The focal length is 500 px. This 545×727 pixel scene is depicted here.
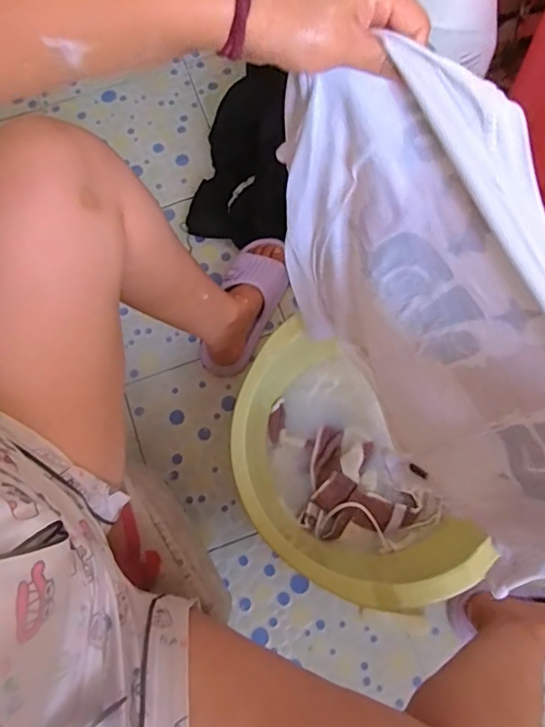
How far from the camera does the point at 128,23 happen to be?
0.873 feet

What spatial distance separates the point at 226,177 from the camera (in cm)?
85.6

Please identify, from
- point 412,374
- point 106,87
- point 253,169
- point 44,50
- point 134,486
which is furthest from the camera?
point 106,87

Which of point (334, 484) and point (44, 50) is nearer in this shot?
point (44, 50)

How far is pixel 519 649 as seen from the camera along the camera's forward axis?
573 mm

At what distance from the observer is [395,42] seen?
29.2 centimetres

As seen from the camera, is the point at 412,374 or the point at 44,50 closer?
the point at 44,50

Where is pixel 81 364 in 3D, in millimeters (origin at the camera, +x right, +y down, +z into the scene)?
(-179, 1, 473)

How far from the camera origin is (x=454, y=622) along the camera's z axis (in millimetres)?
728

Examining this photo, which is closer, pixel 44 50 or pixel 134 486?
pixel 44 50

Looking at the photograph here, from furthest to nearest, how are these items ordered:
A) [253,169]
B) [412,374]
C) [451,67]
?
[253,169], [412,374], [451,67]

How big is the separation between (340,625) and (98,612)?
45.4 cm

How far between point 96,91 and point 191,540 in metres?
0.898

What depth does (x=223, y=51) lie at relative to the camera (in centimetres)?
30.2

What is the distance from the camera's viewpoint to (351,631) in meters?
0.740

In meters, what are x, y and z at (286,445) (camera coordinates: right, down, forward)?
(0.023, 0.125, 0.761)

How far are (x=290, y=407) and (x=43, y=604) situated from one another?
1.655ft

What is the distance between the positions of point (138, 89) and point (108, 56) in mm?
840

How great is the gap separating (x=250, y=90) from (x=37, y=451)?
688mm

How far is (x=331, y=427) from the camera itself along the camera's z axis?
759 millimetres

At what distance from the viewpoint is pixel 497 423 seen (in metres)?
0.413

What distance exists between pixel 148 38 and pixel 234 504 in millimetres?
657

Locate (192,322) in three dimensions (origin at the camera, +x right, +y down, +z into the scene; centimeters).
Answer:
(-11.0, -5.6, 69.5)
